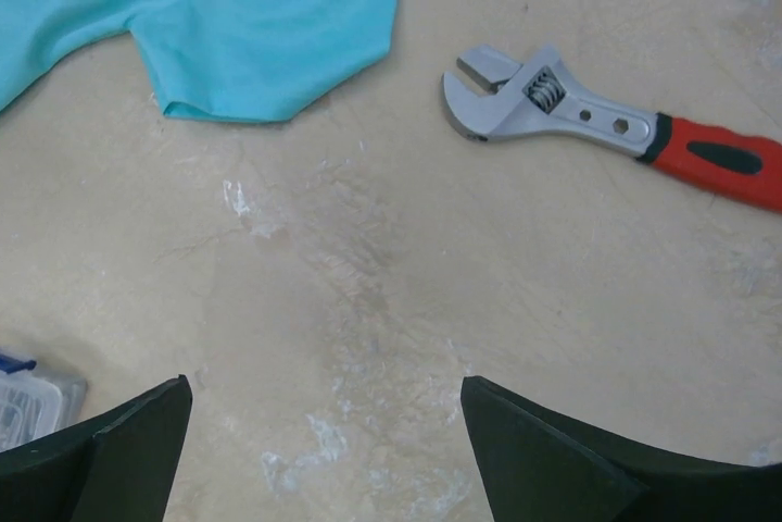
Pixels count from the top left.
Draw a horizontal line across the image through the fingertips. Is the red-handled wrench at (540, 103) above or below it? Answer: In the image, the red-handled wrench at (540, 103) is above the fingertips.
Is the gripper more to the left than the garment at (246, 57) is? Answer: No.
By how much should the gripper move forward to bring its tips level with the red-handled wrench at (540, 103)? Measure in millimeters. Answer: 178 millimeters forward.
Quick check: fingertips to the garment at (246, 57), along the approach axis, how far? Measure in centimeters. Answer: Roughly 22 centimeters.
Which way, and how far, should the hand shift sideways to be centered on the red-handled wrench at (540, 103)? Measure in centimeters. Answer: Close to 12 centimeters to the right.
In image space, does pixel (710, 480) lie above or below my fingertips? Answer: Pixel (710, 480) appears below the fingertips in the image.
